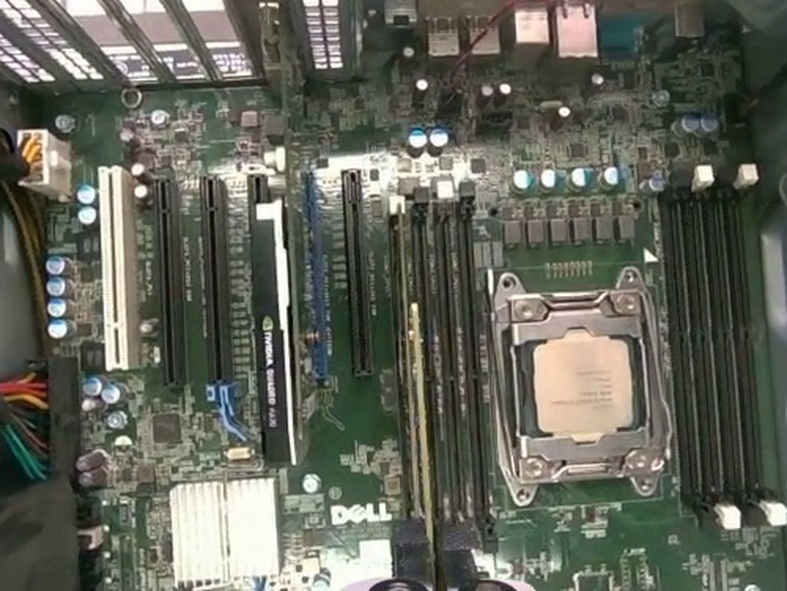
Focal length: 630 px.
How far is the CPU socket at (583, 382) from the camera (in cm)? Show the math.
True span ≈ 7.6 cm
Edge pixels: (494, 389), (662, 376)
Span in the image = √((662 − 494)² + (389 − 376)²) = 169 px
Depth = focal length × true span ÷ span in the image = 630 × 7.6 ÷ 169 = 28.3 cm
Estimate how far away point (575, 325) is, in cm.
27.5
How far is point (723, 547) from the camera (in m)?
0.279
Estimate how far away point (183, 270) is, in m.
0.274
